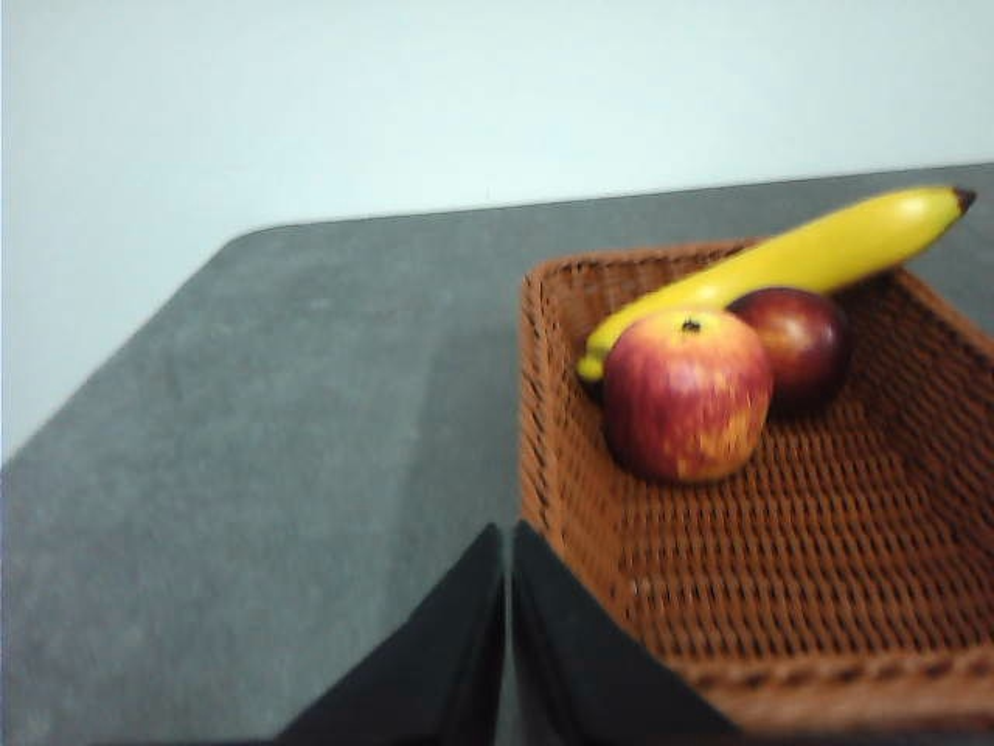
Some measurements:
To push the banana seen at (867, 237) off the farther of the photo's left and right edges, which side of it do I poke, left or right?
Right.
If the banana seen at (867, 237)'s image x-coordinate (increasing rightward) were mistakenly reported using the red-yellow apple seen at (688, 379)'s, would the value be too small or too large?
Too small.
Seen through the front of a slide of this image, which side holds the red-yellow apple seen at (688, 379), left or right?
Right.
